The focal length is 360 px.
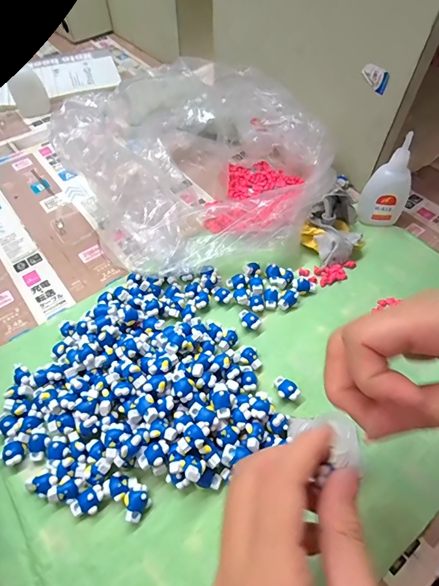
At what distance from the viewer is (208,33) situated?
521mm

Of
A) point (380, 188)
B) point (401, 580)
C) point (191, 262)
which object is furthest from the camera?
point (380, 188)

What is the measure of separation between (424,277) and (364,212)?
0.091 metres

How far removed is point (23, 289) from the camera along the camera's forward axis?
35.0 centimetres

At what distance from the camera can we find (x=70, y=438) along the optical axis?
25.8 cm

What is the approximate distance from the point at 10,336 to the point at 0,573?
0.572ft

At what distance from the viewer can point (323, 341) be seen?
1.034 ft

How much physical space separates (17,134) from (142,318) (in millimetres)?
375

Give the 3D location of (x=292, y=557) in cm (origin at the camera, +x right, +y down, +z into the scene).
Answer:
(2.6, 9.5, 13.0)

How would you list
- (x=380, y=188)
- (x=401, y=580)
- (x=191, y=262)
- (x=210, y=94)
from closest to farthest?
(x=401, y=580)
(x=191, y=262)
(x=380, y=188)
(x=210, y=94)

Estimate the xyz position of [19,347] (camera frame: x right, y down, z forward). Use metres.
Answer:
(-0.174, 0.047, 0.315)

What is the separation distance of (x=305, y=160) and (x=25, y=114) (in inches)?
16.32

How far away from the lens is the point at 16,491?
0.250 metres

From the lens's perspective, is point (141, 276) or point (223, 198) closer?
point (141, 276)

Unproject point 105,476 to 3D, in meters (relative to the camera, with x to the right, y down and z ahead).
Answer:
(-0.078, 0.125, 0.248)

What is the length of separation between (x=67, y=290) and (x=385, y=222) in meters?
0.333

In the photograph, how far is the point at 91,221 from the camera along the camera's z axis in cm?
40.4

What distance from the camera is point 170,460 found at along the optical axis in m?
0.243

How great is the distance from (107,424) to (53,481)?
48 mm

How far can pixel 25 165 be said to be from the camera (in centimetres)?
46.0

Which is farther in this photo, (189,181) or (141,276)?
(189,181)

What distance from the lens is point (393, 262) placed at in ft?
1.190

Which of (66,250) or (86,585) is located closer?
(86,585)
